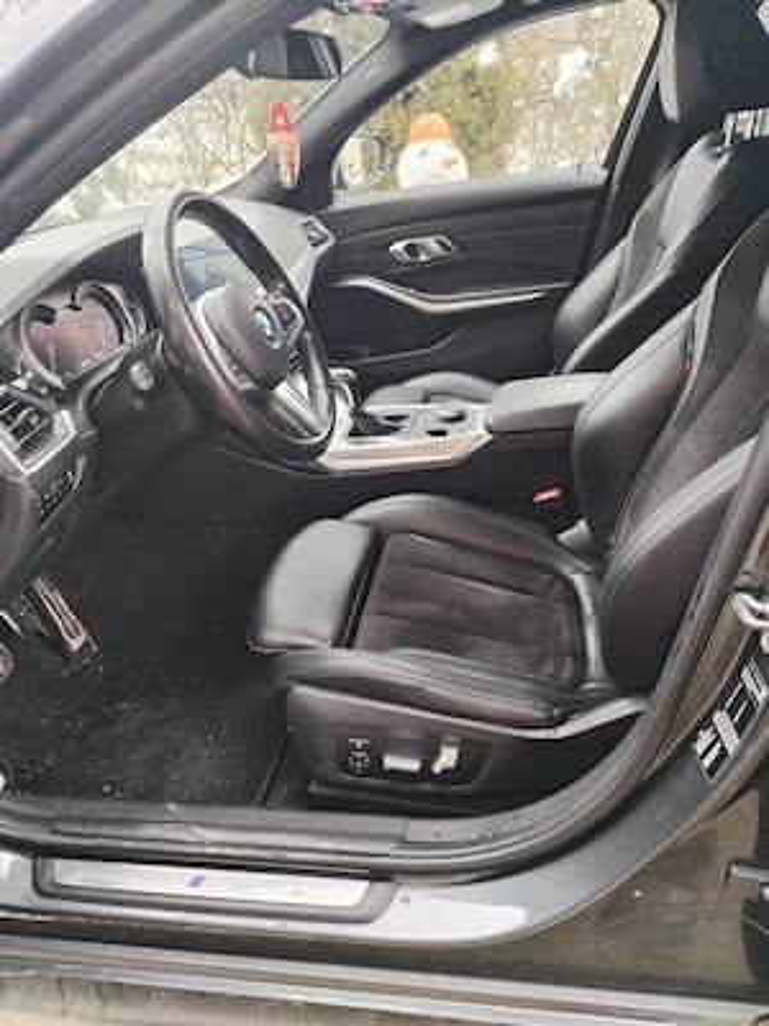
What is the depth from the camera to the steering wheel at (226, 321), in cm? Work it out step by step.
Edge pixels: (163, 199), (315, 460)
Real size across the view ≈ 39.0 cm
Apparent size = √((315 - 163)² + (460 - 199)²) = 302 px
Focal length ≈ 770 px
Distance = focal length · real size / apparent size = 770 · 39.0 / 302 = 99.4 cm
